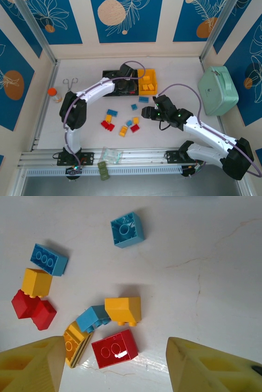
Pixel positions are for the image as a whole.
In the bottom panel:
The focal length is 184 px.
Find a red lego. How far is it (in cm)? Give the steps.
Pixel: (114, 349)
Edge pixels: (95, 356), (135, 342)
Apparent span = √((135 − 95)² + (356 − 342)²) = 42 px
Real span ≈ 5.2 cm
Depth = focal length × real span / apparent span = 184 × 5.2 / 42 = 22.8 cm
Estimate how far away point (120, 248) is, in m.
0.241
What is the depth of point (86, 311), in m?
0.225
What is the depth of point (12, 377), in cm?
5.8
